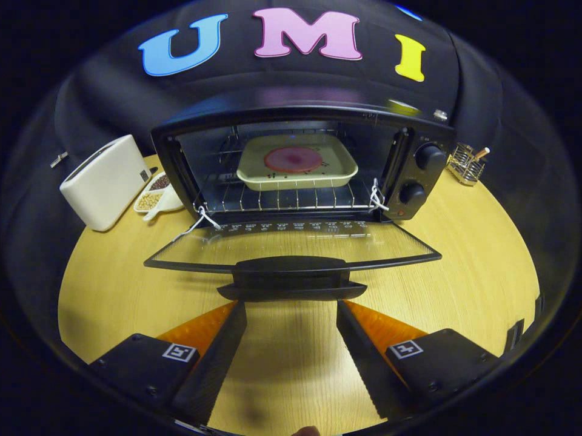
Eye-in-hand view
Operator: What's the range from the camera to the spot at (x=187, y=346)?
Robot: Roughly 7.2 cm
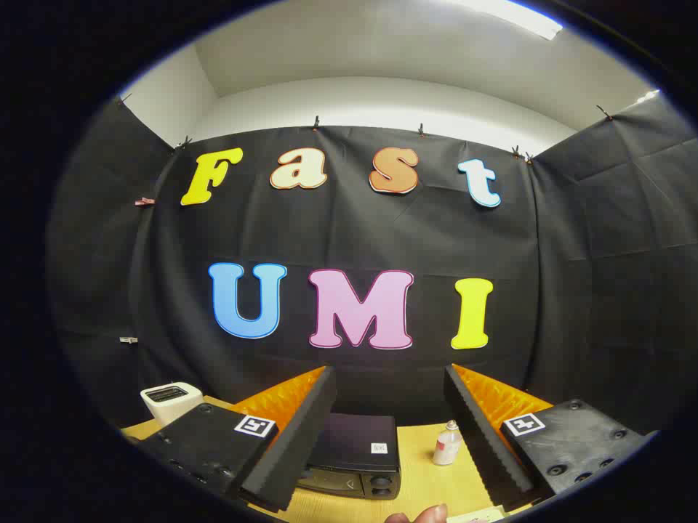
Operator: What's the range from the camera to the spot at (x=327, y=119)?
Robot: Roughly 102.4 cm
